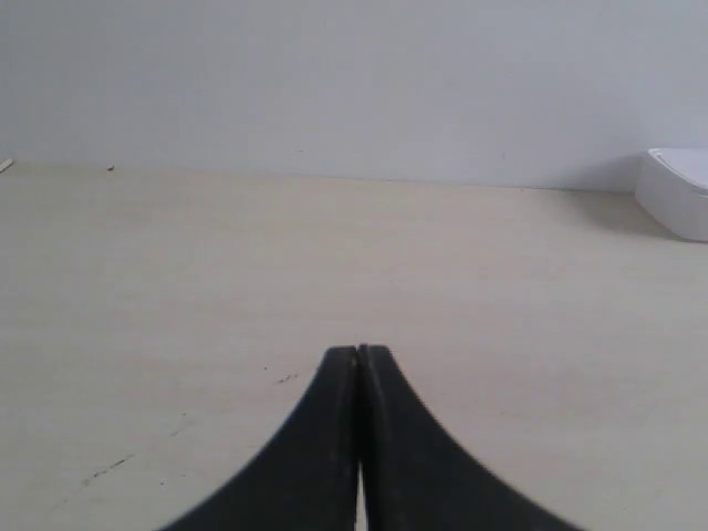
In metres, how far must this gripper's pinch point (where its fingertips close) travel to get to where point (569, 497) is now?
0.26

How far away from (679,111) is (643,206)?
0.12 meters

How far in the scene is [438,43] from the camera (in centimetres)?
62.2

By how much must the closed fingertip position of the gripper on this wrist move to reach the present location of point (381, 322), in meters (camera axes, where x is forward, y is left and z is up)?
(0.332, -0.023, -0.036)

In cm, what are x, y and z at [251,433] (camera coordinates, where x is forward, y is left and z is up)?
(34.6, 6.3, -12.2)

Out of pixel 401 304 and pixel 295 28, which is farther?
pixel 295 28

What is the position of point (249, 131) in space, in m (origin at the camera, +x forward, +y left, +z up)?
(0.678, 0.128, 0.137)

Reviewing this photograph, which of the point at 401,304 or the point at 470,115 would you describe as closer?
the point at 401,304

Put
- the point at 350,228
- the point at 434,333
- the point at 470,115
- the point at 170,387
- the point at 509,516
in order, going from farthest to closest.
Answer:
the point at 470,115 > the point at 350,228 > the point at 434,333 > the point at 170,387 > the point at 509,516

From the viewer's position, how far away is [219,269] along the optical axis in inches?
19.99

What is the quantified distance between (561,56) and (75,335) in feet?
1.87

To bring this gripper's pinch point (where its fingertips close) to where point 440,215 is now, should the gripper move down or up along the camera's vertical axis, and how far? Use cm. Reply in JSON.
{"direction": "up", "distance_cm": 6.2}

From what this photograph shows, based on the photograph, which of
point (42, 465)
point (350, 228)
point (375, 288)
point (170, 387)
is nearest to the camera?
point (42, 465)

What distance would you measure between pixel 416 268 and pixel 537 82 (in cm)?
28.7

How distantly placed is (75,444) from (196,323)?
0.13 m

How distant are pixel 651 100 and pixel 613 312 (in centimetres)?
31.4

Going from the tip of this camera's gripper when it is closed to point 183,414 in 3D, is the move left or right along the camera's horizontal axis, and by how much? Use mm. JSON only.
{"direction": "left", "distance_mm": 112}

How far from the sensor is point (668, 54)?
0.63 m

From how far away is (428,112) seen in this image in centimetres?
66.3

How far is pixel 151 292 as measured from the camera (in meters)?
0.47

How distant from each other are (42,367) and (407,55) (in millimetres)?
479

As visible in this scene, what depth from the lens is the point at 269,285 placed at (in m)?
0.49

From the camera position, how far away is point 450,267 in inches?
20.98

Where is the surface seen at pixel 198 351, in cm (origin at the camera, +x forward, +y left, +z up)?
(41.0, 11.5, -8.3)

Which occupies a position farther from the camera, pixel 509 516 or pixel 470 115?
pixel 470 115

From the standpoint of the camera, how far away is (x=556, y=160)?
69.4cm

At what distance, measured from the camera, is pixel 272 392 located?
37.7 cm
